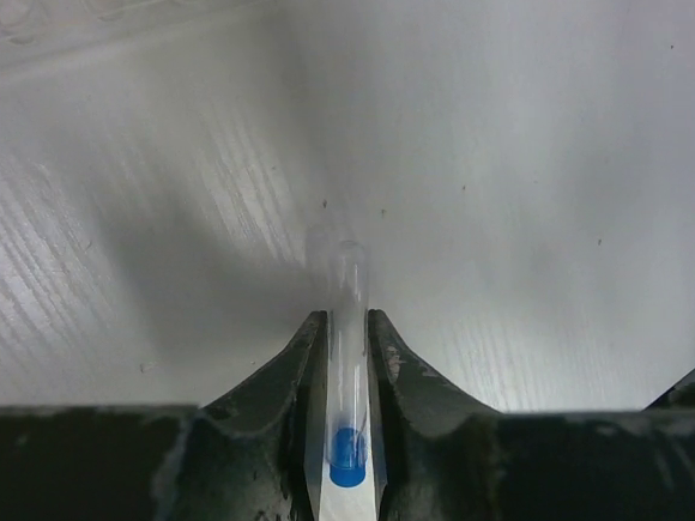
Question: I need the distance from the fingertips to the blue cap at (x=348, y=464). A rough figure will do.
Answer: The distance separating the blue cap at (x=348, y=464) from the fingertips is 0.05 m.

